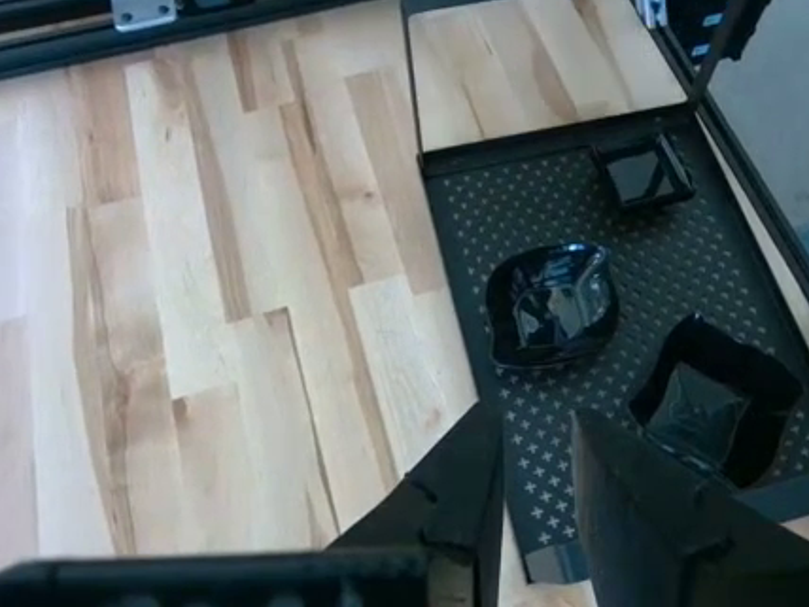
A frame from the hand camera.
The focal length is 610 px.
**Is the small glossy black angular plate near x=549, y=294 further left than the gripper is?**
no

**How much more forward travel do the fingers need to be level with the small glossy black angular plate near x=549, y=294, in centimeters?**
29.8cm

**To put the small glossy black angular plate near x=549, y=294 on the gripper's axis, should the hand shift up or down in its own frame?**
down

